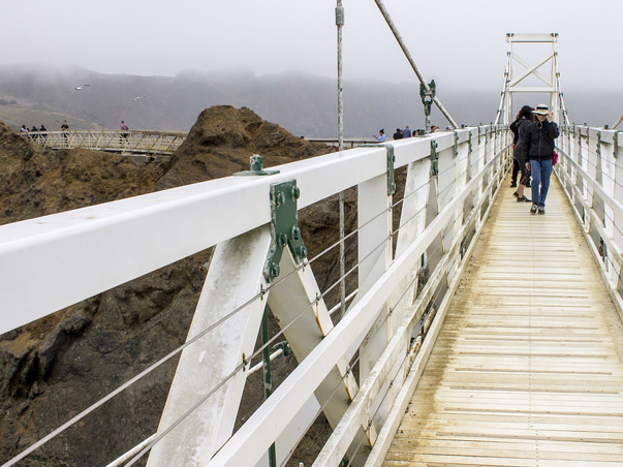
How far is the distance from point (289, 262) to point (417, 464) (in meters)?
1.45

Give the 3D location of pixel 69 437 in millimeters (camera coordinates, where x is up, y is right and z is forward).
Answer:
(-3413, -4030, 12292)

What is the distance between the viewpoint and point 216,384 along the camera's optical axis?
1440 millimetres

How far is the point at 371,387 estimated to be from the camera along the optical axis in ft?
8.82

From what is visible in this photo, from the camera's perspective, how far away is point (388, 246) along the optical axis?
3.00 m

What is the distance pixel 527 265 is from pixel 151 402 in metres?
7.86

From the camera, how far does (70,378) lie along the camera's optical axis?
13909 mm

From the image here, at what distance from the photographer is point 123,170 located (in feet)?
62.0

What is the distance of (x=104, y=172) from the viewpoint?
18908 mm

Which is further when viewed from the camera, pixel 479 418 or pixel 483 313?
pixel 483 313

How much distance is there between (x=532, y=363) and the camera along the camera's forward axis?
3.87 m

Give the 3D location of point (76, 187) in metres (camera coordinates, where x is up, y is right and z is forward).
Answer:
(1.20, -6.02, 18.63)

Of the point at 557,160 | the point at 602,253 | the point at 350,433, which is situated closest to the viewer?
the point at 350,433

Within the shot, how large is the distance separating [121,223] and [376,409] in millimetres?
2020

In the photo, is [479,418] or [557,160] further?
[557,160]

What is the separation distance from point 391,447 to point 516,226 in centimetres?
532

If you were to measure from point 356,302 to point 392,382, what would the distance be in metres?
0.86

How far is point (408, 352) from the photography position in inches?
145

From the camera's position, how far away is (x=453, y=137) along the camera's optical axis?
4695 millimetres

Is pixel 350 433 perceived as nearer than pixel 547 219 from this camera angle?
Yes

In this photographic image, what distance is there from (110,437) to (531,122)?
8.42 meters

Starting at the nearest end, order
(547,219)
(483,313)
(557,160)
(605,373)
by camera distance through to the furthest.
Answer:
(605,373) < (483,313) < (547,219) < (557,160)

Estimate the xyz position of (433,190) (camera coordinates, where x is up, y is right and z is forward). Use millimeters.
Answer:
(235, 670, 3808)
